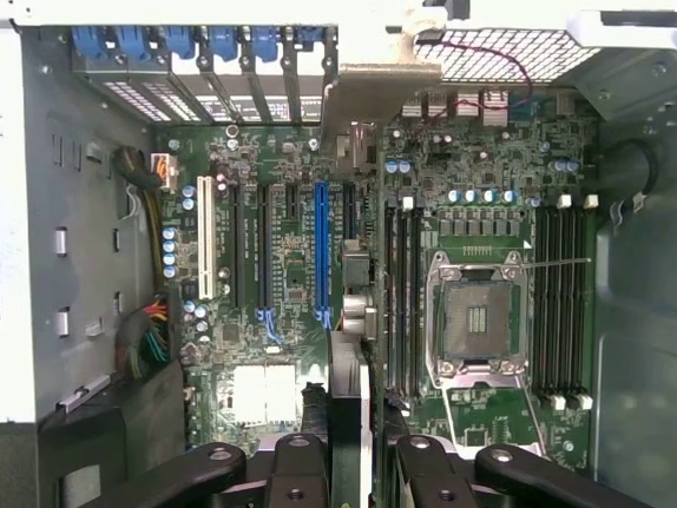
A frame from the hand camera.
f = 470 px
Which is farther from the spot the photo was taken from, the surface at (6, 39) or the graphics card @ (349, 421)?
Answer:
the surface at (6, 39)
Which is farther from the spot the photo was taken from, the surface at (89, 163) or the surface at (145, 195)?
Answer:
the surface at (145, 195)
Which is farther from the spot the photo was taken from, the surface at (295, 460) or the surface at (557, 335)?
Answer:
the surface at (557, 335)
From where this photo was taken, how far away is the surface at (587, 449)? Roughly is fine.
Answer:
approximately 35 centimeters
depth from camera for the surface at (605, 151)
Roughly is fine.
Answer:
approximately 34 centimeters
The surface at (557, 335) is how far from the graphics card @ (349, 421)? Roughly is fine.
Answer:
approximately 27 centimeters
